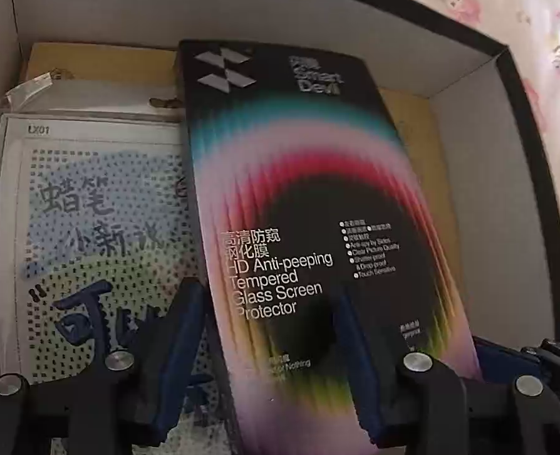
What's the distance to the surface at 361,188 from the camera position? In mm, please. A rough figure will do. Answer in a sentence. Looking through the camera, the surface at 361,188 is about 154mm away.
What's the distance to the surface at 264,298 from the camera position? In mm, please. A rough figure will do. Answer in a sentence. Looking through the camera, the surface at 264,298 is about 123mm away.
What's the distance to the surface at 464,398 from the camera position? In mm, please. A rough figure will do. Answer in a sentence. Looking through the camera, the surface at 464,398 is about 68mm away.
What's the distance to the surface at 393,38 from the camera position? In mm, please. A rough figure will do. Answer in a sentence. Looking through the camera, the surface at 393,38 is about 194mm away.
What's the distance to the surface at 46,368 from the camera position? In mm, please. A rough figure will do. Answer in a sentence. Looking through the camera, the surface at 46,368 is about 120mm away.
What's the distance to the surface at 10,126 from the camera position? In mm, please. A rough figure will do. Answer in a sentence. Looking through the camera, the surface at 10,126 is about 128mm away.
